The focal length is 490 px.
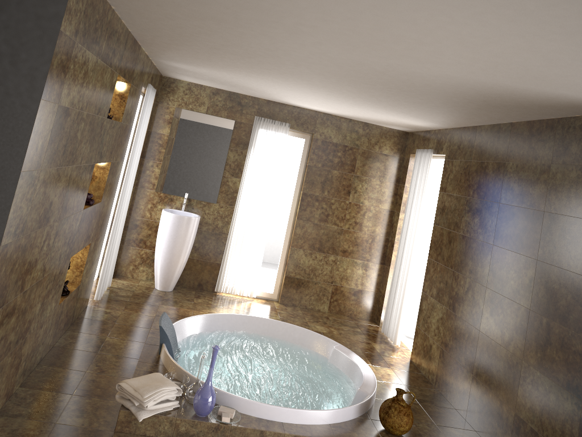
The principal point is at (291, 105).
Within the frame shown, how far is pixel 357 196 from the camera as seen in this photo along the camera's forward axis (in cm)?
648

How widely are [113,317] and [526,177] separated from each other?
3882mm

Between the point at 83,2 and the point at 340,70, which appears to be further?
the point at 340,70

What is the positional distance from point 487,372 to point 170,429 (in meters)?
2.47

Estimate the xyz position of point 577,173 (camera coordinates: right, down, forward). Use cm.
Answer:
(199, 47, 341)

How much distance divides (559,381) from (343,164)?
363 centimetres

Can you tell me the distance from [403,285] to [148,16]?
13.8 feet

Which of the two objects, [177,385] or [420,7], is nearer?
[420,7]

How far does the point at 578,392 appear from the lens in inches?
118

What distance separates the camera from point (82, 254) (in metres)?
4.25

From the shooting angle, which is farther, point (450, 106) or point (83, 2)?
point (450, 106)

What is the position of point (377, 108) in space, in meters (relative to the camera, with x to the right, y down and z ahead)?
(0.91, 0.04, 5.21)

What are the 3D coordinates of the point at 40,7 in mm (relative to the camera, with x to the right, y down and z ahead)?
(-1244, -484, 2435)

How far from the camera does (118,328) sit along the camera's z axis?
4386 millimetres

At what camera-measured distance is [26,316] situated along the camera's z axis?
2.95 meters

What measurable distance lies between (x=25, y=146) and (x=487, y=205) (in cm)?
373

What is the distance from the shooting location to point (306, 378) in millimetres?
3982

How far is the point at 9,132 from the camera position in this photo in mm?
2364

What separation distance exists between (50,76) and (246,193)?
13.2 ft

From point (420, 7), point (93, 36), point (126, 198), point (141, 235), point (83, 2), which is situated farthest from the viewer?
point (141, 235)

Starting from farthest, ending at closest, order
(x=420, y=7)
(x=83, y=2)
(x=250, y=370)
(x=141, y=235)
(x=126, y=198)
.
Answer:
(x=141, y=235) → (x=126, y=198) → (x=250, y=370) → (x=83, y=2) → (x=420, y=7)

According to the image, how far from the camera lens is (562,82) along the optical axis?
9.15 feet

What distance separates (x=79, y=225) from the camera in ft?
12.2
